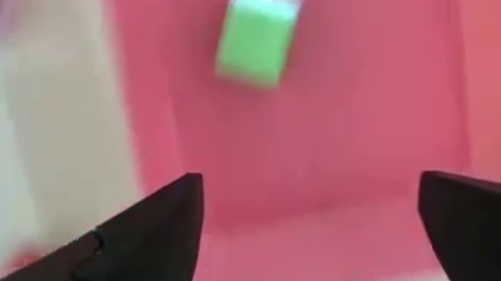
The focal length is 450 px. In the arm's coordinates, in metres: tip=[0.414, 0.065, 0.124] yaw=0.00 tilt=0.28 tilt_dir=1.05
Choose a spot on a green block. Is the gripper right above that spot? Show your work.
Green block: at (257, 36)
Going straight down, the gripper lands at: (262, 123)
Gap right in the image ≈ -0.006 m
Gap up in the image ≈ 0.044 m
Image right, in the arm's axes = (cos(yaw), sin(yaw)) = (cos(0.00), sin(0.00)) = (1.000, 0.000)
Image up, in the arm's axes = (-sin(yaw), cos(yaw)) = (0.000, 1.000)
Move = gap right × image right + gap up × image up = -0.006 × (1.000, 0.000) + 0.044 × (0.000, 1.000) = (-0.006, 0.044) m
Goal = tip + move = (0.414, 0.065) + (-0.006, 0.044) = (0.408, 0.109) m
Distance to move = √((-0.006)² + 0.044²) = 0.044 m
Lined up (within 0.02 m)? 0.044 ≥ 0.02, so no
